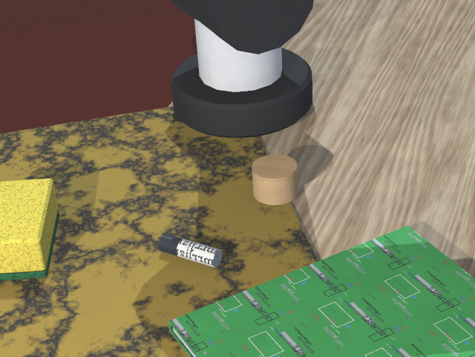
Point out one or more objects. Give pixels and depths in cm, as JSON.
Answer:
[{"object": "cylinder", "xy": [274, 179], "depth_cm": 85.6}]

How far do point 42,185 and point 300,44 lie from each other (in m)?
0.390

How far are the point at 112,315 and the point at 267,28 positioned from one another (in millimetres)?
305

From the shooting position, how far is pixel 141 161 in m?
0.940

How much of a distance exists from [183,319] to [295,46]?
1.531 feet

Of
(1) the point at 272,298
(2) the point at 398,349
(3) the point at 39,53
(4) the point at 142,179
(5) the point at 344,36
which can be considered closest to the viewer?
(2) the point at 398,349

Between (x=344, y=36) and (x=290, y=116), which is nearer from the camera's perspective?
(x=290, y=116)

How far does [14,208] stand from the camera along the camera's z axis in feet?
2.695

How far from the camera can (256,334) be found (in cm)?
72.1

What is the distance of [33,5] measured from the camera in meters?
3.679

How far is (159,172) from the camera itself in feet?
3.026

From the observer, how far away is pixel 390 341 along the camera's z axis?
2.318ft

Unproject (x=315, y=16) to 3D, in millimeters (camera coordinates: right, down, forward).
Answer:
(88, -183, 1187)

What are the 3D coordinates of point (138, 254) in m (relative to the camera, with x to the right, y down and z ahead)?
(-0.078, 0.060, 0.823)

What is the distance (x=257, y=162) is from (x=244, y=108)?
0.085 meters

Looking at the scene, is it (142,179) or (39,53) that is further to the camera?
(39,53)

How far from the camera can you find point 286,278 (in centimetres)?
77.1

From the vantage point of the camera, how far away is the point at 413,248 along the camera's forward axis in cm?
79.3
